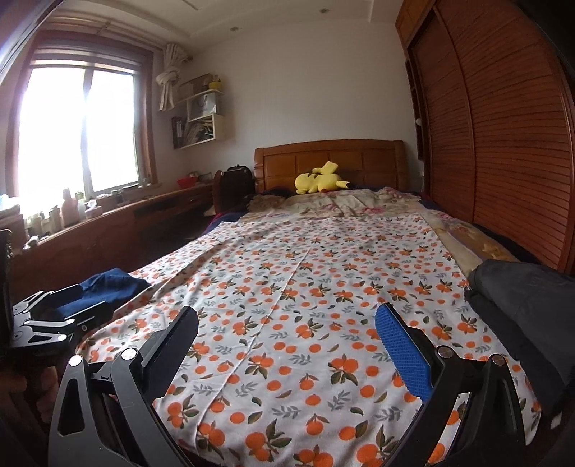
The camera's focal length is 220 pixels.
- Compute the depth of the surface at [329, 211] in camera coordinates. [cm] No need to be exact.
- Around 142 cm.
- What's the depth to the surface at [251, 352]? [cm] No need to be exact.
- Around 37 cm.
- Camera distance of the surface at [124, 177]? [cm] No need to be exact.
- The depth is 159 cm.
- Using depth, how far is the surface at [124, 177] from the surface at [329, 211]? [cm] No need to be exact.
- I'd say 186 cm.
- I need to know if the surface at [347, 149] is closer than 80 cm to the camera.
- no
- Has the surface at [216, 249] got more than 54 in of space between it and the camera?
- no
